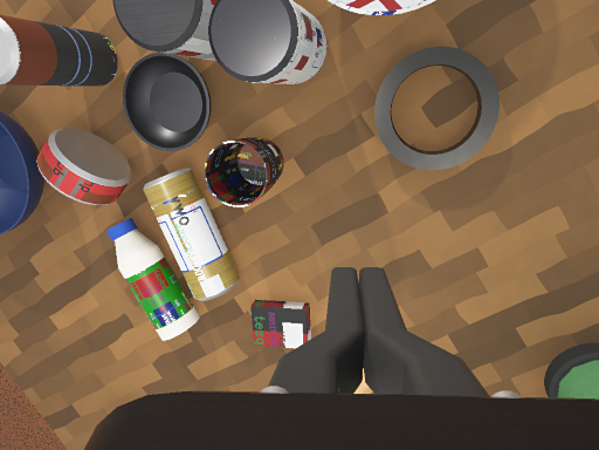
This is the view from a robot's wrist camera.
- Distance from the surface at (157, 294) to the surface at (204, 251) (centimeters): 8
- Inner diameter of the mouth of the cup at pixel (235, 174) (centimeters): 6
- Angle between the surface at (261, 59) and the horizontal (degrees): 0
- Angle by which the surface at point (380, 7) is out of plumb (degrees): 31
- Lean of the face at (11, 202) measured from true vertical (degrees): 50
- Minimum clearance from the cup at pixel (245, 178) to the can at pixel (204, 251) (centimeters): 4
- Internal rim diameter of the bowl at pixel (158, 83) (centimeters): 9
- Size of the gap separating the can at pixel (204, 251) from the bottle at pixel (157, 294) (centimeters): 2
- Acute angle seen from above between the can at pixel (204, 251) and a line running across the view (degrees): 67
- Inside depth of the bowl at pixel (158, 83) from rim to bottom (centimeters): 2
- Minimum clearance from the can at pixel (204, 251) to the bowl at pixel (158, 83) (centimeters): 2
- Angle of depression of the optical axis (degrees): 69
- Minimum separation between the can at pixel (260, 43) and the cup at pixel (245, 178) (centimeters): 5
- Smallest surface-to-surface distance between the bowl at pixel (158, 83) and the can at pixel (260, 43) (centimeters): 5
